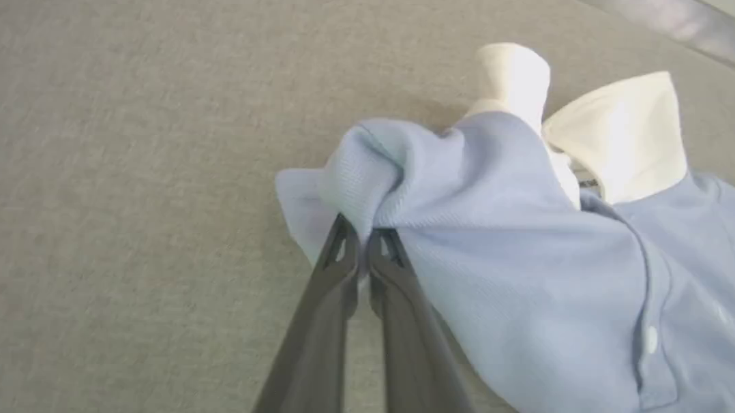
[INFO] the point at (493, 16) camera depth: 25 centimeters.
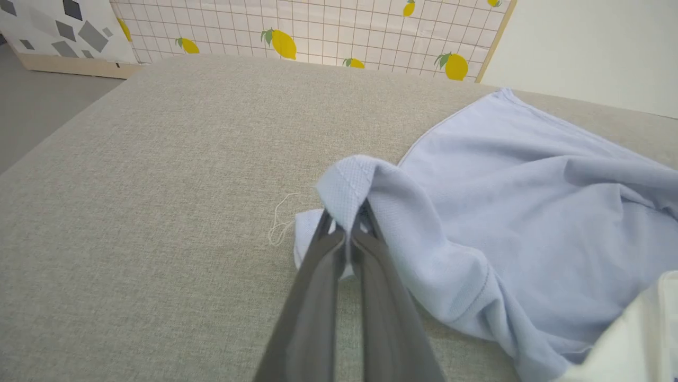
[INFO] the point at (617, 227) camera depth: 21 centimeters.
